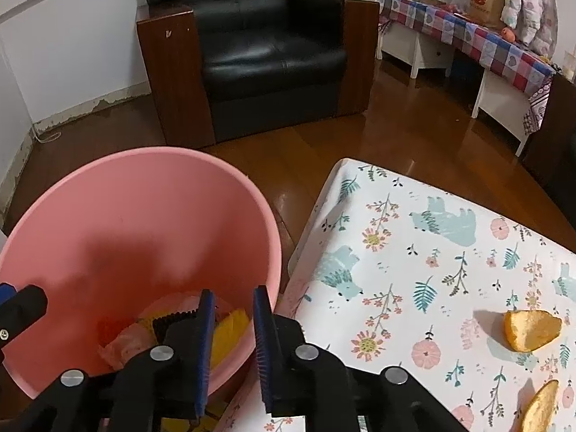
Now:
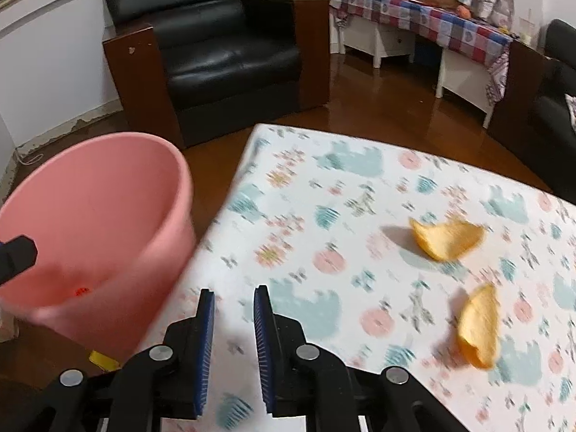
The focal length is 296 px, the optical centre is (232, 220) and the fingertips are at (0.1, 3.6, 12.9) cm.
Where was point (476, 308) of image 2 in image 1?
[539, 401]
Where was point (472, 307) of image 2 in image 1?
[536, 401]
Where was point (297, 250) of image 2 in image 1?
[396, 339]
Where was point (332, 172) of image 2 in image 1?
[429, 237]
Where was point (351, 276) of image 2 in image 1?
[444, 370]
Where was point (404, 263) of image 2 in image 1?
[489, 353]
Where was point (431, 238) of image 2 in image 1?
[517, 329]
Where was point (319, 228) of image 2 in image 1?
[418, 312]
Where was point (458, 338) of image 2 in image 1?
[520, 431]
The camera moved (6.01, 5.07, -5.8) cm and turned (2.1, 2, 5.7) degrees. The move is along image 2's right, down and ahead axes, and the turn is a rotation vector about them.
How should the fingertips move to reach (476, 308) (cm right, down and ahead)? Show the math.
Match in image 1: (539, 401)
Lens distortion: too large to triangulate
Depth ≈ 14.7 cm
Right of the camera ≈ 17.0 cm
Down from the camera ≈ 6.1 cm
From the fingertips = (right, down, depth) - fingertips = (17.0, 6.1, 14.7) - (0.1, 3.6, 12.9) = (16.9, 2.5, 1.8) cm
Would closing now pinch that exact spot? no
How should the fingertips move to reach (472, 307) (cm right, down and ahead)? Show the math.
Match in image 1: (536, 401)
Lens distortion: too large to triangulate
Depth ≈ 14.7 cm
Right of the camera ≈ 16.6 cm
Down from the camera ≈ 6.0 cm
From the fingertips = (right, down, depth) - fingertips = (16.6, 6.0, 14.7) - (0.1, 3.6, 12.9) = (16.5, 2.4, 1.8) cm
Would closing now pinch that exact spot? no
